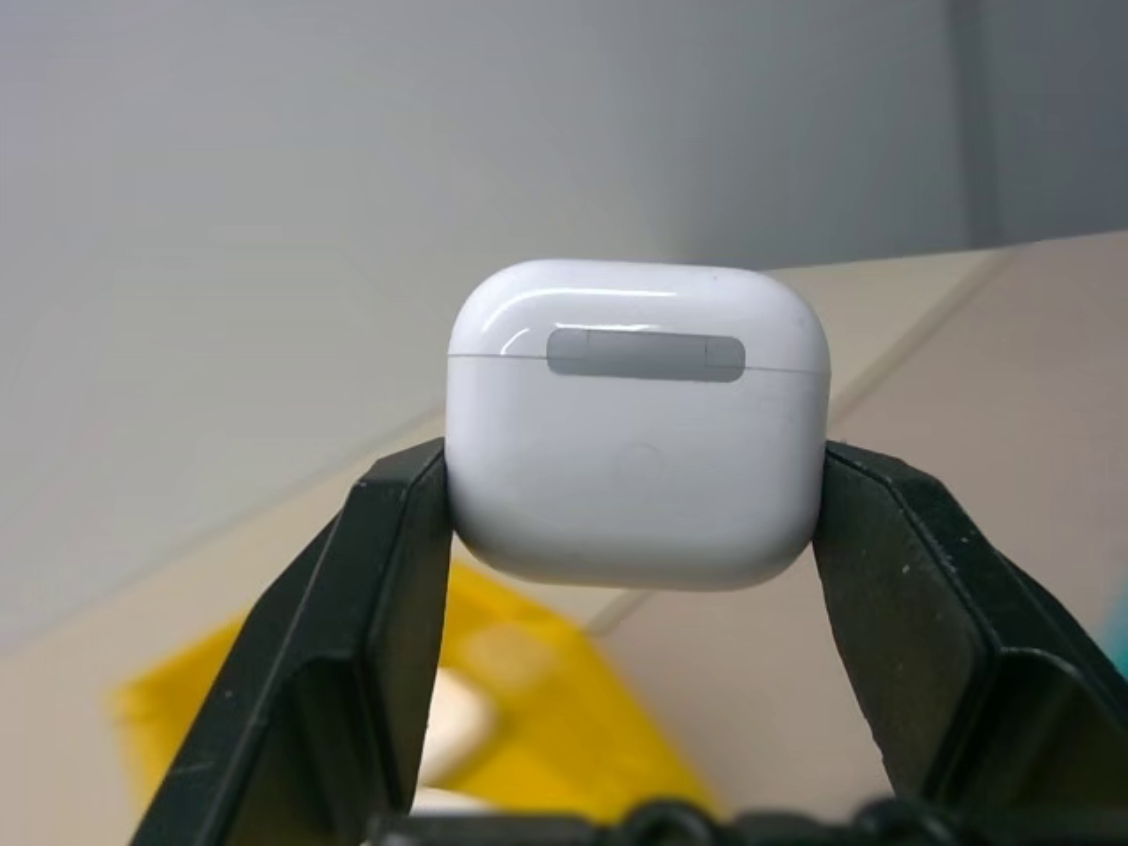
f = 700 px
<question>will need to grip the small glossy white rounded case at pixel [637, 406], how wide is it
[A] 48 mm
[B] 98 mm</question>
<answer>[A] 48 mm</answer>
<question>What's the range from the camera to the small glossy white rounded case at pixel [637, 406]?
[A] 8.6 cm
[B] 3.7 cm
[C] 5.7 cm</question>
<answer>[A] 8.6 cm</answer>
